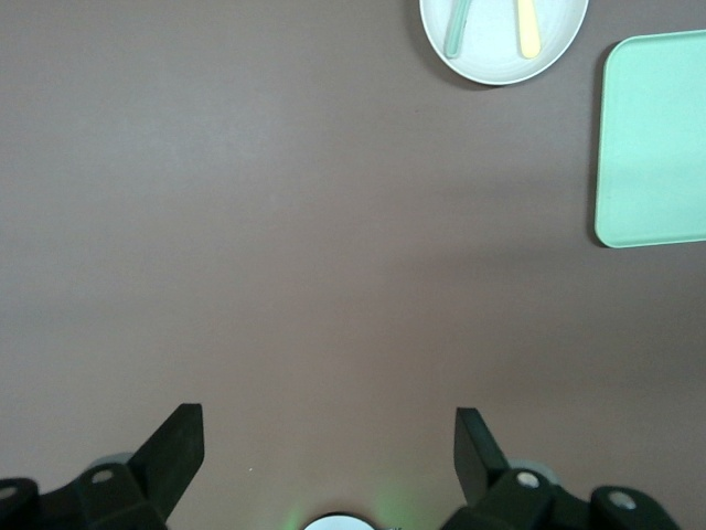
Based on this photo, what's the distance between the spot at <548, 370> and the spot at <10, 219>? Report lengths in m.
approx 0.793 m
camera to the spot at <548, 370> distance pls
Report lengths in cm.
That's 63.9 cm.
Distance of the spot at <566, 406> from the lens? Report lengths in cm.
Roughly 65.5 cm from the viewpoint.
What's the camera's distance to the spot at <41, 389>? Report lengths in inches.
Estimated at 25.2 in.
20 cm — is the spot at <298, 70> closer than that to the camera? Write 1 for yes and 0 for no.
0
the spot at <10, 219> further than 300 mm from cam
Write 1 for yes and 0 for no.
1
